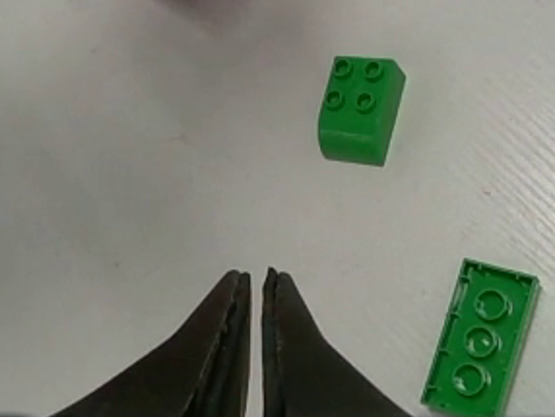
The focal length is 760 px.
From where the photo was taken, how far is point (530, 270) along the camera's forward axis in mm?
320

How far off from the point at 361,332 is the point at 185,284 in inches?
4.03

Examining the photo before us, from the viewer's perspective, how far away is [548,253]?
319mm

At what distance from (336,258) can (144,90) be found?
0.548ft

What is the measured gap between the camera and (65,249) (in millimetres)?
444

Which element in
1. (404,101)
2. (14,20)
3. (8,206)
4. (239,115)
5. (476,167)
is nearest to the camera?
(476,167)

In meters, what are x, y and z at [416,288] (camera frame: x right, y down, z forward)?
(0.062, 0.036, 0.341)

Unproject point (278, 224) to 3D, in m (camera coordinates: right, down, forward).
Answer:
(0.001, 0.008, 0.383)

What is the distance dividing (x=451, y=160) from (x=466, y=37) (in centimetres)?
6.3

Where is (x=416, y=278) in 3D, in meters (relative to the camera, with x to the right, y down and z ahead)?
(0.062, 0.031, 0.342)

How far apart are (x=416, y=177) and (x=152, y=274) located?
0.496 ft

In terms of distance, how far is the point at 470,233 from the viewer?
0.336 m

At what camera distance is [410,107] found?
36.8 centimetres

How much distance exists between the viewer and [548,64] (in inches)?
13.47

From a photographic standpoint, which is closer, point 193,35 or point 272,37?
point 272,37

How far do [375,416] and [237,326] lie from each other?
3.7 centimetres

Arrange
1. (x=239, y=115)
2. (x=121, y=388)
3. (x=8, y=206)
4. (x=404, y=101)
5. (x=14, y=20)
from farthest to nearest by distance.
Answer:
1. (x=14, y=20)
2. (x=8, y=206)
3. (x=239, y=115)
4. (x=404, y=101)
5. (x=121, y=388)

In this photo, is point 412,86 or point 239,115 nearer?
point 412,86

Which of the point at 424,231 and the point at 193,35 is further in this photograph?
the point at 193,35

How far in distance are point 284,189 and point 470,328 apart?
12.1cm

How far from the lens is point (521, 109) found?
342 mm

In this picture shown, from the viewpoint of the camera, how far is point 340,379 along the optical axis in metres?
0.092

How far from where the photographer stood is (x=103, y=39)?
18.83 inches
